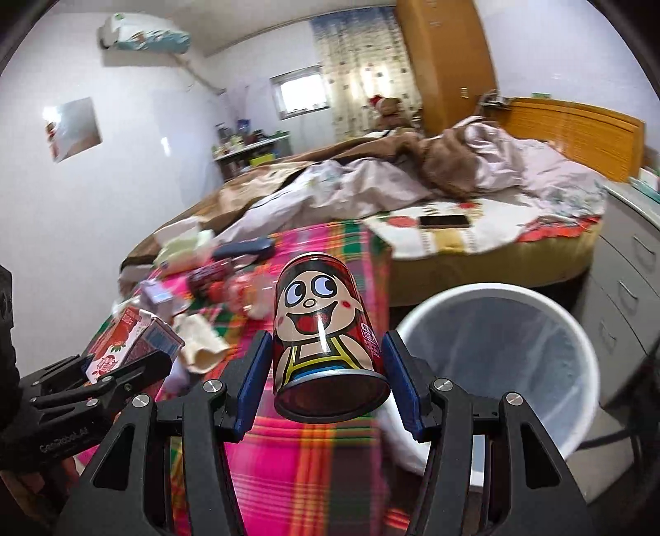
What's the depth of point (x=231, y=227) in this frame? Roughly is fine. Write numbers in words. Sixty-eight centimetres.
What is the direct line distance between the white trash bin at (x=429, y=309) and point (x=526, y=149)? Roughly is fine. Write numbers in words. One hundred twenty-one centimetres.
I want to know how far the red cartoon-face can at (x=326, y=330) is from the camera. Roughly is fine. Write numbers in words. Ten centimetres.
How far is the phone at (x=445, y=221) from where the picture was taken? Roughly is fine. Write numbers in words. Sixty-six centimetres.
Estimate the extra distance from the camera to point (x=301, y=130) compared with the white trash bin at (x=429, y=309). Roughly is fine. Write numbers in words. Two hundred eleven centimetres.
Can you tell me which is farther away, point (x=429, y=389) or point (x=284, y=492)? Point (x=284, y=492).
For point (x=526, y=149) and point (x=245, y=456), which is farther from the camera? Point (x=526, y=149).
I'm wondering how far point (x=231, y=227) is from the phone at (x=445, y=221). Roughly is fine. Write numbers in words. Sixty-one centimetres.
